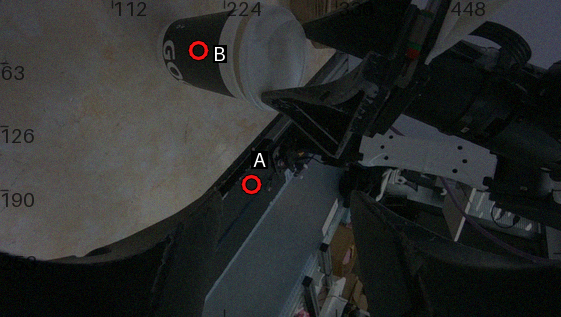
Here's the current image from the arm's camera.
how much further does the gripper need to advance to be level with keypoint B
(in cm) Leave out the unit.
15.0
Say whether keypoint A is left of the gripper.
yes
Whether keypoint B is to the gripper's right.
no
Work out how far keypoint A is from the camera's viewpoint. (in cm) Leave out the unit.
49.2
